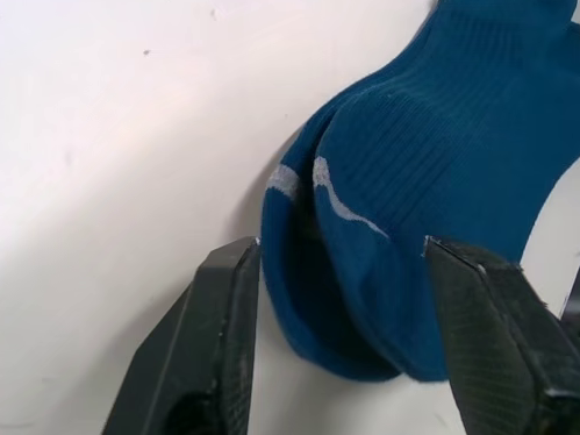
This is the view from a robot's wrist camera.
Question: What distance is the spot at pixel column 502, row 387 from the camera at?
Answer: 64 millimeters from the camera.

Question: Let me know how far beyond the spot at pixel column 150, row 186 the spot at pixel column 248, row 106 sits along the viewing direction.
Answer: Depth difference is 22 millimeters.

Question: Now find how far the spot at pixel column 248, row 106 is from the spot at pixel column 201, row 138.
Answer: Close to 21 millimeters.

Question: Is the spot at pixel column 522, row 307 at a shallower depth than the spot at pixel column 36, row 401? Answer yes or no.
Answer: yes

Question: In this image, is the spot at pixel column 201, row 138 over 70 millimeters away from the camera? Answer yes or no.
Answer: yes

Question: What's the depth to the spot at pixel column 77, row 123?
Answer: 129 millimeters.

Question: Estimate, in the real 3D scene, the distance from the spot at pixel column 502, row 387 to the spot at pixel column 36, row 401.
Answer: Around 91 millimeters.

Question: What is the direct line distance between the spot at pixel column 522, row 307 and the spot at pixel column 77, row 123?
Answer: Roughly 119 millimeters in a straight line.

